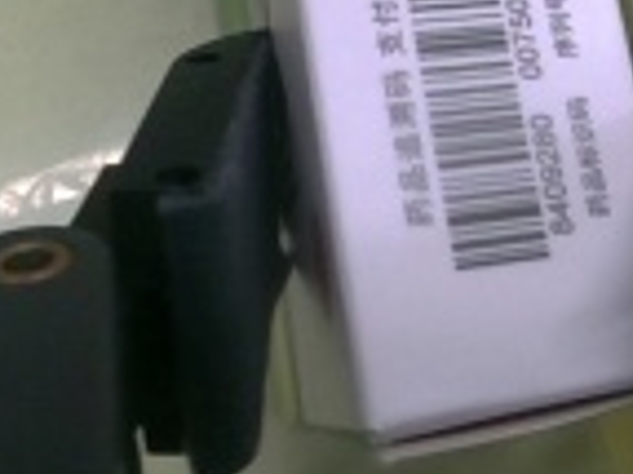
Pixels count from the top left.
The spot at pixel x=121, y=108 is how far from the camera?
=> 175 millimeters
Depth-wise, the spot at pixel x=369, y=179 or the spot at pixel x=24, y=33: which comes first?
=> the spot at pixel x=369, y=179
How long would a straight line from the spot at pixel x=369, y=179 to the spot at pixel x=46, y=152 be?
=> 99 millimeters
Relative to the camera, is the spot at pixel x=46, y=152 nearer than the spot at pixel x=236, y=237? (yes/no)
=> no
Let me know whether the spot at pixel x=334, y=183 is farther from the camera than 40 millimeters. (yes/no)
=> yes
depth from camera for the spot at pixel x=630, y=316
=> 89 millimeters
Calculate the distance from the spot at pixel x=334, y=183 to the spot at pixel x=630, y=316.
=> 31 millimeters
